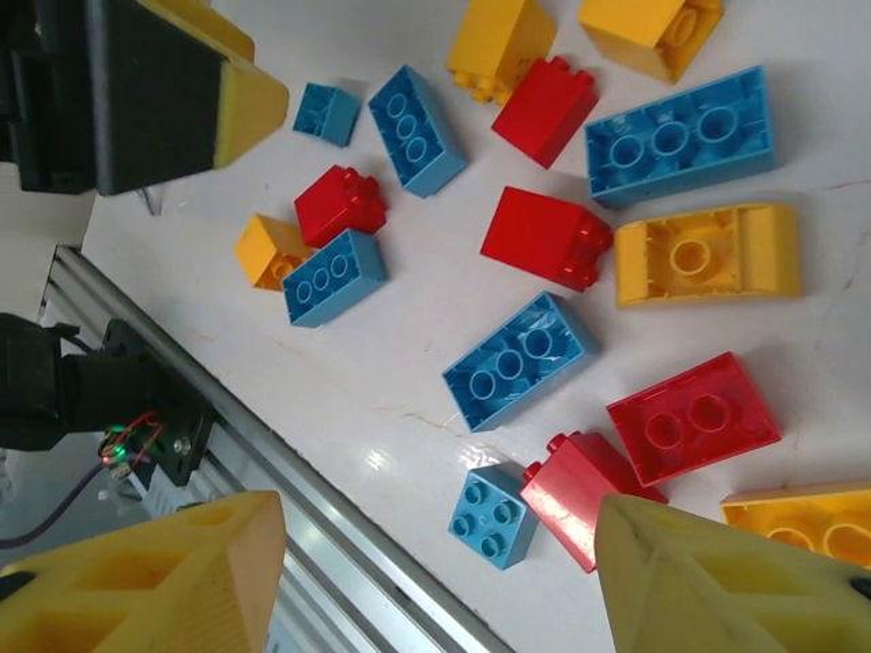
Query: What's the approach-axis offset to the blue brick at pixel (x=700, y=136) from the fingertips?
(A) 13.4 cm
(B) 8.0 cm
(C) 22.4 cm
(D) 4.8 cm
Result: (A) 13.4 cm
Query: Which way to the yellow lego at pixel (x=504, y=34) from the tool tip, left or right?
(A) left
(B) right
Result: (B) right
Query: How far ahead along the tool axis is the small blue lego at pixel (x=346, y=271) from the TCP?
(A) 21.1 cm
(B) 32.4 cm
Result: (A) 21.1 cm
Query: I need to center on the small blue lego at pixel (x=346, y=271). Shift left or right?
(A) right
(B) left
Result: (B) left
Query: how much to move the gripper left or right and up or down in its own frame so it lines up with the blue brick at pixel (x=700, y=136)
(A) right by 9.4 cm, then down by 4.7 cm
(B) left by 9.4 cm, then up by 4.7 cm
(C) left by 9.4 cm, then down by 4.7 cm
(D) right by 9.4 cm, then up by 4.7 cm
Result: (D) right by 9.4 cm, then up by 4.7 cm
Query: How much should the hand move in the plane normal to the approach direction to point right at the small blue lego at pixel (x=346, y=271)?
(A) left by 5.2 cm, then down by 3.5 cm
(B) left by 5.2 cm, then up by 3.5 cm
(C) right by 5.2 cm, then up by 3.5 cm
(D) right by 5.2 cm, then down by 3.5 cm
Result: (A) left by 5.2 cm, then down by 3.5 cm
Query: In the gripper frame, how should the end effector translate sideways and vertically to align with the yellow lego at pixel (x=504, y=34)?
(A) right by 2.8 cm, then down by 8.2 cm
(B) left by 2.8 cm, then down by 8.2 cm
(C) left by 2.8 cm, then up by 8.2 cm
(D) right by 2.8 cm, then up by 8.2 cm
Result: (D) right by 2.8 cm, then up by 8.2 cm
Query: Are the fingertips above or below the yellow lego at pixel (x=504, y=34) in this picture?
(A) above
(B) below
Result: (B) below
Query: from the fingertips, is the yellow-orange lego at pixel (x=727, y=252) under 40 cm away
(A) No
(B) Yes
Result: (B) Yes
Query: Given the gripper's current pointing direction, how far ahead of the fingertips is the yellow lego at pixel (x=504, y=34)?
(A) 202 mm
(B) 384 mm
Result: (A) 202 mm
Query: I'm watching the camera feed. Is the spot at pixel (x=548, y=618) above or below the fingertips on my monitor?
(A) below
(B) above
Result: (A) below
